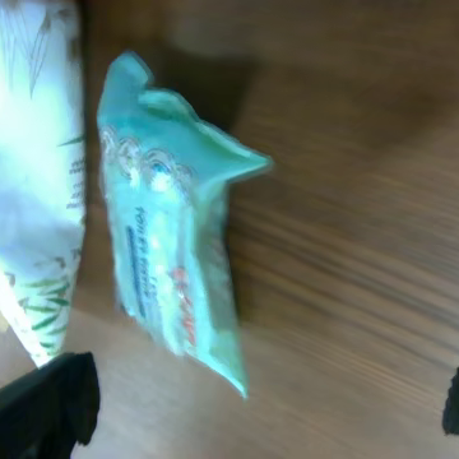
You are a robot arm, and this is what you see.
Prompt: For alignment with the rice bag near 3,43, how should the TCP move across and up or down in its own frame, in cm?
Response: left: 9 cm and up: 7 cm

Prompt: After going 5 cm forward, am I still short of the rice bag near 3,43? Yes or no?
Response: yes

